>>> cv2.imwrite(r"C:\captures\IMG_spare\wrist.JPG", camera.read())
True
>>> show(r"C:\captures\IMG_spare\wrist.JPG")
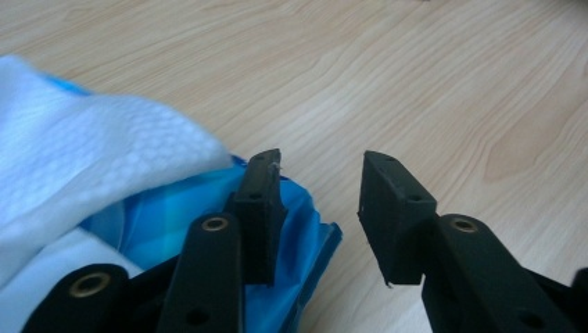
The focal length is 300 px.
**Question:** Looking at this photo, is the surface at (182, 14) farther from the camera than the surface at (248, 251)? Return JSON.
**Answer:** {"result": true}

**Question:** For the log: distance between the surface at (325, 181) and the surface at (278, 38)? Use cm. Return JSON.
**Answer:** {"result_cm": 11.8}

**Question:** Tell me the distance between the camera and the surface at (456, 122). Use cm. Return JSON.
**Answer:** {"result_cm": 18.8}

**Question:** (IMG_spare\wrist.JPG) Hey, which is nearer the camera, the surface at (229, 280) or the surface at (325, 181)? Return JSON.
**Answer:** {"result": "surface at (229, 280)"}

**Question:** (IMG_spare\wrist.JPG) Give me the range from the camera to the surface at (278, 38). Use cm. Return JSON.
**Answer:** {"result_cm": 21.9}

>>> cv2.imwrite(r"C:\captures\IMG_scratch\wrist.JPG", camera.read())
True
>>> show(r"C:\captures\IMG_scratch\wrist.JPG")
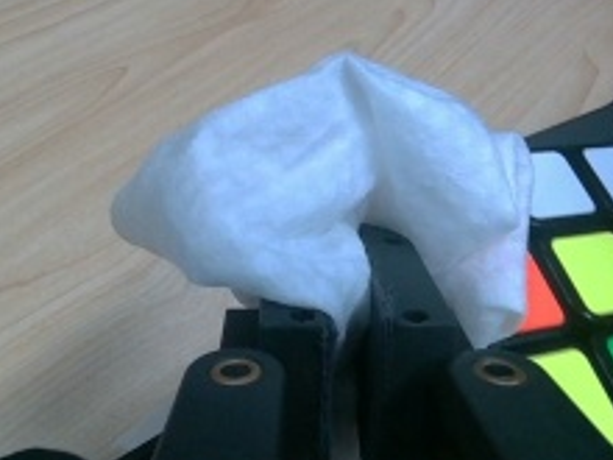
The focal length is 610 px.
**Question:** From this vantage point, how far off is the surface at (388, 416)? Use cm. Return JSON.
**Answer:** {"result_cm": 7.7}

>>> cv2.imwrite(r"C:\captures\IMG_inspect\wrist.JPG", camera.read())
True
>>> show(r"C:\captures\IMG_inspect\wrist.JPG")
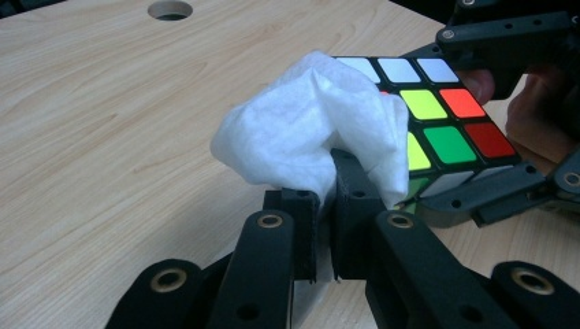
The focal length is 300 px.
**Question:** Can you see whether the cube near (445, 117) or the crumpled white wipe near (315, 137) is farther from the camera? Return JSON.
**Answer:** {"result": "cube"}

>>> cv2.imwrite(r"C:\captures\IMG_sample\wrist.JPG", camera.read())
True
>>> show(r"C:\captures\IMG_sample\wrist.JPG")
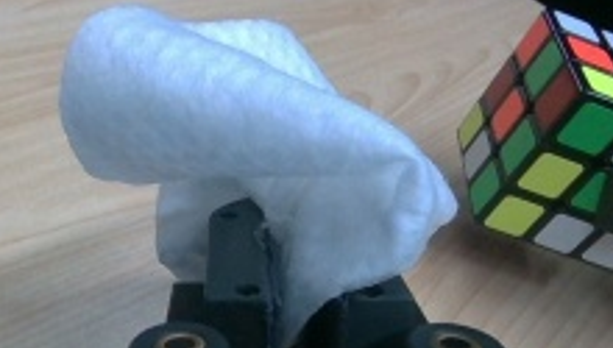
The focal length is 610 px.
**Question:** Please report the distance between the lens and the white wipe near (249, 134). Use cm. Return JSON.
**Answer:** {"result_cm": 9.3}

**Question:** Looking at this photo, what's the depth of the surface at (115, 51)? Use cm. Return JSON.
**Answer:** {"result_cm": 9.5}

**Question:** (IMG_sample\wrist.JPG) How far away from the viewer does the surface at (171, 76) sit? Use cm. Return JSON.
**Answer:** {"result_cm": 9.4}

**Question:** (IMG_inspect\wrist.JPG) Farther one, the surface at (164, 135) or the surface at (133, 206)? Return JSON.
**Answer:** {"result": "surface at (164, 135)"}

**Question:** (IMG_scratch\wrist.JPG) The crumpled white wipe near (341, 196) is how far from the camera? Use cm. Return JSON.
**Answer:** {"result_cm": 9.4}

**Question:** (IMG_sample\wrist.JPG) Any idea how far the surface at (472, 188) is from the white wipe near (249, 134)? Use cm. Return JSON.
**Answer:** {"result_cm": 14.5}

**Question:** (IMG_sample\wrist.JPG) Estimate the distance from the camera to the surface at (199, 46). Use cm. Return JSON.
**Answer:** {"result_cm": 9.7}

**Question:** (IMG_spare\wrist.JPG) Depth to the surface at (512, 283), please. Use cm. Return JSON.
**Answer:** {"result_cm": 5.3}

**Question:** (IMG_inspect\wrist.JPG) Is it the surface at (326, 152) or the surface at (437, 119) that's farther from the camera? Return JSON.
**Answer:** {"result": "surface at (437, 119)"}

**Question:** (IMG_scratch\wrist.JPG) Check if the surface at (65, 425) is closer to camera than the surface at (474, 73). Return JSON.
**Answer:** {"result": true}

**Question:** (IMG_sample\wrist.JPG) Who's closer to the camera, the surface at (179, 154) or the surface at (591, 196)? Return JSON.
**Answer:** {"result": "surface at (179, 154)"}

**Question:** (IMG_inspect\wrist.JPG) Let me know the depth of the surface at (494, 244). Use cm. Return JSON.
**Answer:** {"result_cm": 20.4}

